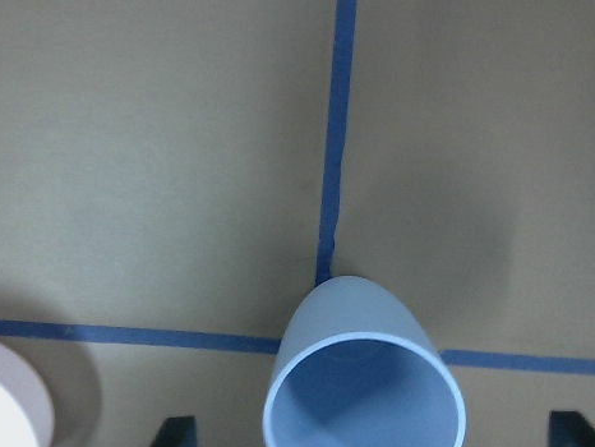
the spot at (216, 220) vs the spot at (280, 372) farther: the spot at (216, 220)
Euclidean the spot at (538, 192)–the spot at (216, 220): 18.8 cm
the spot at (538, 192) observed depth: 33.8 cm
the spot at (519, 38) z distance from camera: 31.6 cm
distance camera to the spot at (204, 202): 34.2 cm
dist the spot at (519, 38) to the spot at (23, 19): 26.7 cm
